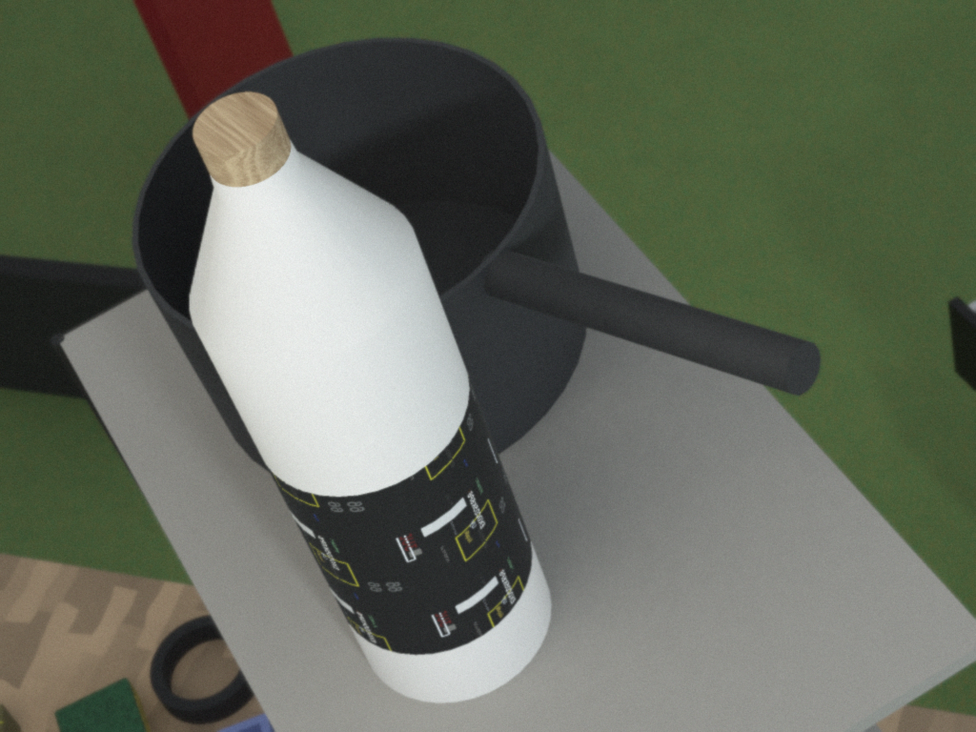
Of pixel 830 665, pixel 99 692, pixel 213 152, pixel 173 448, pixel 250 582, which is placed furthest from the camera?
pixel 99 692

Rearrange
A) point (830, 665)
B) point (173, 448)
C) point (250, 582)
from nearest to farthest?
1. point (830, 665)
2. point (250, 582)
3. point (173, 448)

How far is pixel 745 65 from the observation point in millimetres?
3353

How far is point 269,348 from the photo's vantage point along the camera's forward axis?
732 mm

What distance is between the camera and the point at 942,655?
0.86 metres

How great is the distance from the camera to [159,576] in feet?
9.71

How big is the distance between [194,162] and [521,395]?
20.5cm

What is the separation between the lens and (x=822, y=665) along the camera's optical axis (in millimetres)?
874

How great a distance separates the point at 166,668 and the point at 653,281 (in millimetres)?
956

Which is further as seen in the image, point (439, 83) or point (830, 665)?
point (439, 83)

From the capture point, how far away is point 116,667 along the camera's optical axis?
1.89 meters

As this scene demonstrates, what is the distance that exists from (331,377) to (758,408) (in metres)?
0.29

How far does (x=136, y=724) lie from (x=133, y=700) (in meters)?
0.03

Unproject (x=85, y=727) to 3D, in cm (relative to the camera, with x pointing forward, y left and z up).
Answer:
(182.0, 35.4, -31.8)

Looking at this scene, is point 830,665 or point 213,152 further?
point 830,665

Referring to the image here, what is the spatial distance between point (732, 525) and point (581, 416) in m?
0.10

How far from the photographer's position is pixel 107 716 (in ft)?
5.98

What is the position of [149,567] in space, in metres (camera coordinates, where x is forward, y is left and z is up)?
(2.974, 0.487, -0.290)

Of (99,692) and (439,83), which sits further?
(99,692)

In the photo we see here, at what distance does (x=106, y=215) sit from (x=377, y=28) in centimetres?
58.3

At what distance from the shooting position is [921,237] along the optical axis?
303.2 cm

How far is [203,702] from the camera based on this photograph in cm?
181.4

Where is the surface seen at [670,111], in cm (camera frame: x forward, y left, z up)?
(332.6, -29.3, 41.0)
